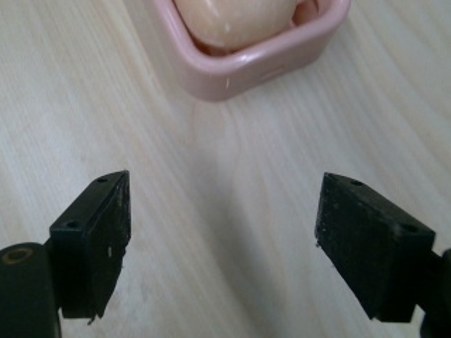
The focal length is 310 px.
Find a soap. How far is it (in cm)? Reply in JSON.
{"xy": [234, 19], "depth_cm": 12.9}
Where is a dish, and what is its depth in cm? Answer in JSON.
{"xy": [248, 66], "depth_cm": 13.6}
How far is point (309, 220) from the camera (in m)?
0.159
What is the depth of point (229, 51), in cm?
13.7
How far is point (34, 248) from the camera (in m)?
0.066
